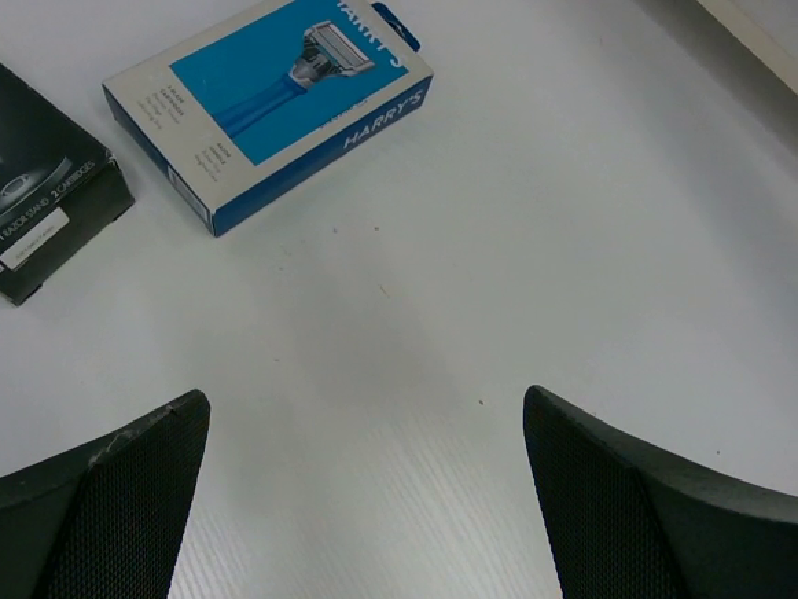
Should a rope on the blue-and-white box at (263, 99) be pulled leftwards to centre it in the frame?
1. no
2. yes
1
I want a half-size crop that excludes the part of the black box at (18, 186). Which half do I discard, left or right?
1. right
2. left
2
